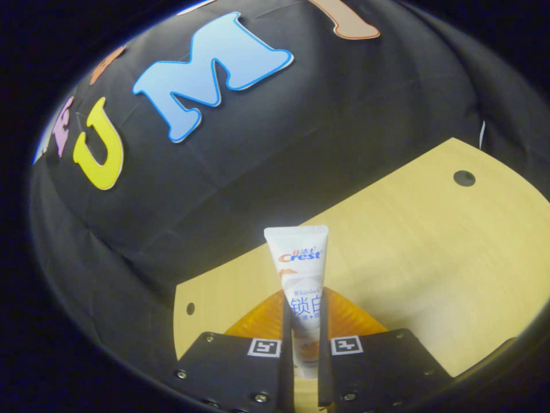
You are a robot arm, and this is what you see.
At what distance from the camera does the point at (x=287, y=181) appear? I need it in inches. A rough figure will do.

18

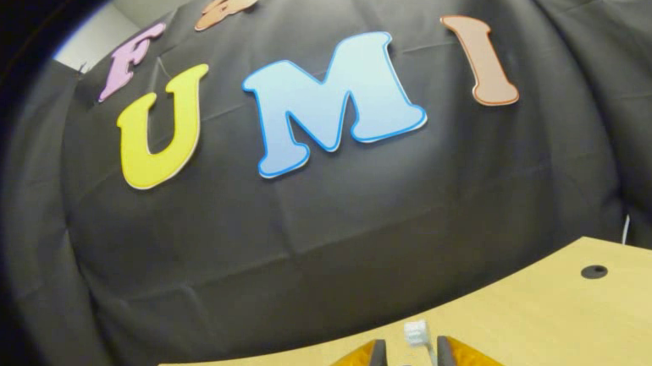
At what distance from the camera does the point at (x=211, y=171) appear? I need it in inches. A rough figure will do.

24

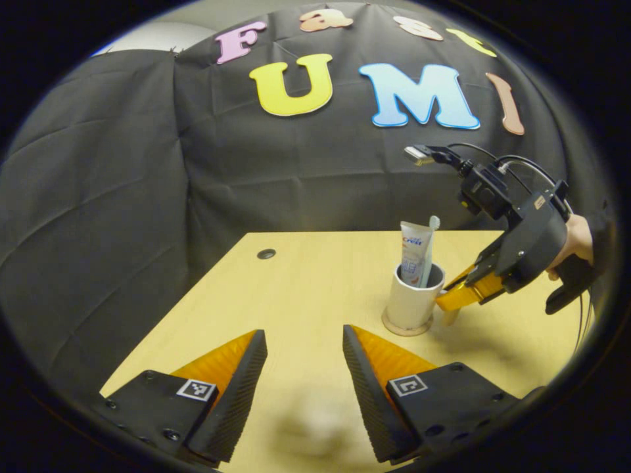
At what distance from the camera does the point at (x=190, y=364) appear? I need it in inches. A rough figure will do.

3

